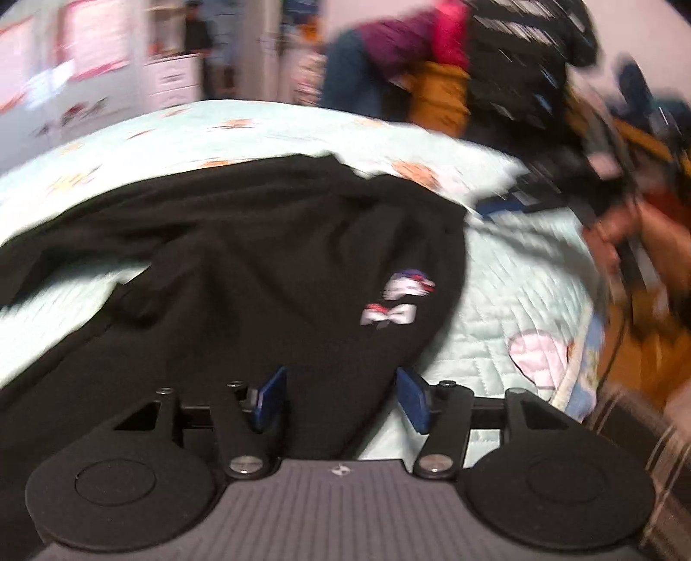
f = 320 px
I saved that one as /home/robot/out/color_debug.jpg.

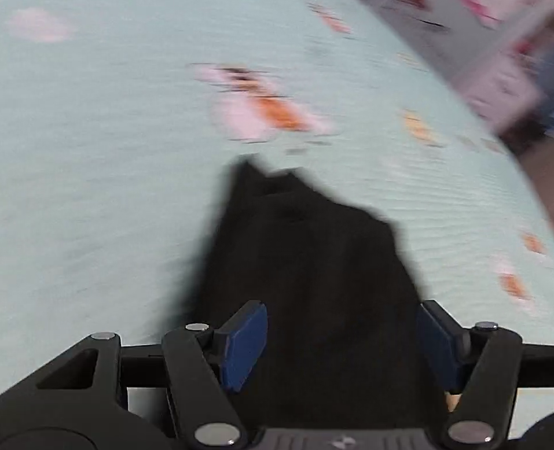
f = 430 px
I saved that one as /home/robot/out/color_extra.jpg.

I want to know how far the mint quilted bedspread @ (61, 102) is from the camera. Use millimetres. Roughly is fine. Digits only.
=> 262
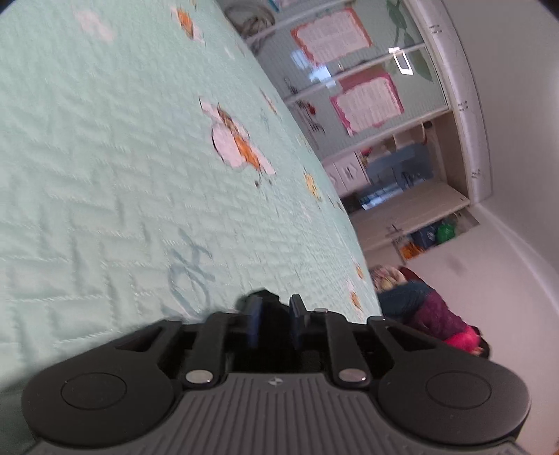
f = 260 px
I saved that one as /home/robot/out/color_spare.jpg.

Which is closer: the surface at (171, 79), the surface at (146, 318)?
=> surface at (146, 318)
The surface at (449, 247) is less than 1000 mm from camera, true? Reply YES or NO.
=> NO
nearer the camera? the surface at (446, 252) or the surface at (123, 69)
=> surface at (123, 69)
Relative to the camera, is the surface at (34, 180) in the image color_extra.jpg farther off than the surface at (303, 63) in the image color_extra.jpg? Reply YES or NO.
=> NO
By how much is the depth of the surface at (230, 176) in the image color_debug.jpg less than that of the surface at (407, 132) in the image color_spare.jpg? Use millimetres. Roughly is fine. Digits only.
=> 2123
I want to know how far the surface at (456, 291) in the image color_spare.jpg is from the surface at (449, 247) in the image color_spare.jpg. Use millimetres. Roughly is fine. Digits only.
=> 583
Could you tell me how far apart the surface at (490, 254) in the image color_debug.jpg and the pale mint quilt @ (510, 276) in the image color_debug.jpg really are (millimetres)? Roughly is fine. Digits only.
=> 36
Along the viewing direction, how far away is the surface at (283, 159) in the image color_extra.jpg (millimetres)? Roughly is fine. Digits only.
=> 409
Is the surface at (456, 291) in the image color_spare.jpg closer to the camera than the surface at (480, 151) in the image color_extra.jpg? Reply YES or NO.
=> NO
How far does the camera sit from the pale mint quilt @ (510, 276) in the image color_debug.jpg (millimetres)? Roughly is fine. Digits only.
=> 268
